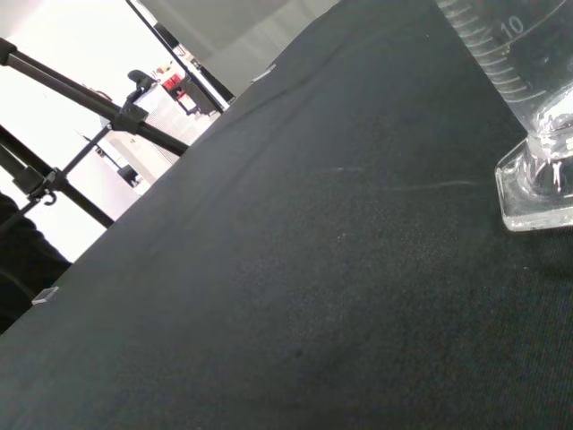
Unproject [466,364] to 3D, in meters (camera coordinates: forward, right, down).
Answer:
(0.133, 0.043, 0.036)

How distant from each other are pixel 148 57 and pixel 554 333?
6.599m

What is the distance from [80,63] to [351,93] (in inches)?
247.29

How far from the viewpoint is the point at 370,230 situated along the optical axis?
21.6 centimetres

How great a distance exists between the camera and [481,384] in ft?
0.413

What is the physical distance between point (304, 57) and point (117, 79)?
6043mm

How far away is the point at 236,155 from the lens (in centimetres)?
48.4

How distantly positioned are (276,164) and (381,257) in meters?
0.193

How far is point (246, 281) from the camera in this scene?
256mm

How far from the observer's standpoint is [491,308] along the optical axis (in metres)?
0.142

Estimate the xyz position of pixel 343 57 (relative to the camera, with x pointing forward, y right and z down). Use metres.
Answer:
(0.506, 0.050, -0.146)

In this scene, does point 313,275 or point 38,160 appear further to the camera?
point 38,160

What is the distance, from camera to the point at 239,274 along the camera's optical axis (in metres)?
0.268

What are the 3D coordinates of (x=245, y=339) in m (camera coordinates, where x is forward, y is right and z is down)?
(0.214, -0.017, 0.048)

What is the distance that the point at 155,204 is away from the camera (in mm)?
551

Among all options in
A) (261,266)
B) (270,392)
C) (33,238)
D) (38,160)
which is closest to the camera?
(270,392)

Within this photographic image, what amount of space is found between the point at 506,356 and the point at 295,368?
7.2cm

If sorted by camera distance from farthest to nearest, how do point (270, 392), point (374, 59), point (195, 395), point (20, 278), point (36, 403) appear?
point (20, 278)
point (374, 59)
point (36, 403)
point (195, 395)
point (270, 392)

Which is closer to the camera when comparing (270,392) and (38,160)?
(270,392)

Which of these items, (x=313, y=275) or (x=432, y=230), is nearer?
(x=432, y=230)

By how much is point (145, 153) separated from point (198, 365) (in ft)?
10.309

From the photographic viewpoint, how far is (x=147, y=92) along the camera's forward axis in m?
2.789

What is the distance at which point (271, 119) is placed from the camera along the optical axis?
505 millimetres
